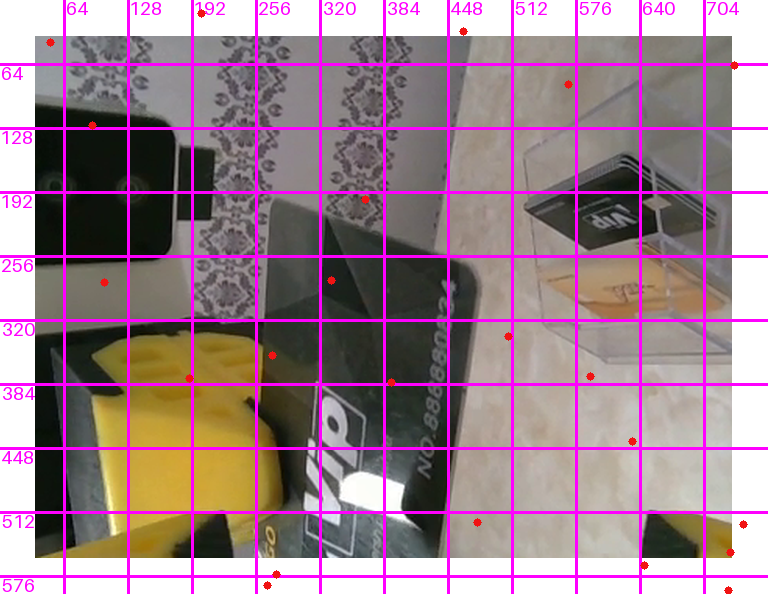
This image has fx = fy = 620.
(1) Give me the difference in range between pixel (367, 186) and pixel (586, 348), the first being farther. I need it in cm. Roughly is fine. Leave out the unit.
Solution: 35
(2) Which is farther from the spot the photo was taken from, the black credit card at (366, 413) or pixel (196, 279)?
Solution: pixel (196, 279)
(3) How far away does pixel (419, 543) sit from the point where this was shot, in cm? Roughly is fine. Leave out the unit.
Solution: 9
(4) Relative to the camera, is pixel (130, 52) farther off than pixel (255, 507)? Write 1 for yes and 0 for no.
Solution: 1
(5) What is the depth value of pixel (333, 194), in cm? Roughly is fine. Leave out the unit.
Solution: 71
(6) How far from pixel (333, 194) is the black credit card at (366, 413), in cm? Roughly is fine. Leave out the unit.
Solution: 64
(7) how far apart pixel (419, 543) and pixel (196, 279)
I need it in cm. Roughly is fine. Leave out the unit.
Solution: 65
